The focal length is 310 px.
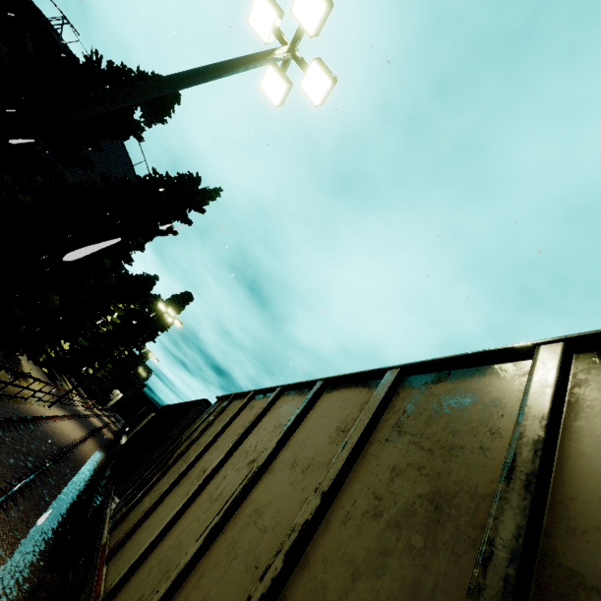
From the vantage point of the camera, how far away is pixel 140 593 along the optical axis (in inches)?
108

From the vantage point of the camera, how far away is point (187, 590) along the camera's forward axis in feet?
7.55

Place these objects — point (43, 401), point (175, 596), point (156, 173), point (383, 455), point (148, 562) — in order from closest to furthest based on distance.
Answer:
point (383, 455)
point (175, 596)
point (148, 562)
point (156, 173)
point (43, 401)

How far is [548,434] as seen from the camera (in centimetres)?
130

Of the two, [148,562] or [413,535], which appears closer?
[413,535]

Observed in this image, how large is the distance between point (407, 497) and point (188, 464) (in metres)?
4.02

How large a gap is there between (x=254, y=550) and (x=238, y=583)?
0.64 ft

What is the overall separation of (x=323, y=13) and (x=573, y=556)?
8246 millimetres

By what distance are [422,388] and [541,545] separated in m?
1.22

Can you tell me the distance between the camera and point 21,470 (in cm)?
884

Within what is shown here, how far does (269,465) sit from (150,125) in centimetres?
1500

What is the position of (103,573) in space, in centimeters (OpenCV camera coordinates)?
(-232, 324, 369)

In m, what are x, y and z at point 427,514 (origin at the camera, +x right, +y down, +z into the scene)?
(0.59, 1.01, 1.47)

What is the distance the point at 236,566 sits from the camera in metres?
2.13

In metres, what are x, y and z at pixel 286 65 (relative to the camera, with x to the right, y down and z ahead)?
(-0.32, -5.41, 7.30)

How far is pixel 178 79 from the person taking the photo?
5270 mm

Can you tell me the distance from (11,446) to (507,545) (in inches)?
538

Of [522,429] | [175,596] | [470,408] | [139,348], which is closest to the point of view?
[522,429]

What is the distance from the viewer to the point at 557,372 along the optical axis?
1497 millimetres

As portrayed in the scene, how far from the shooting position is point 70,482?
1206 cm

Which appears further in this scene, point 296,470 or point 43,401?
point 43,401

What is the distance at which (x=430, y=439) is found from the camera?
1832 millimetres
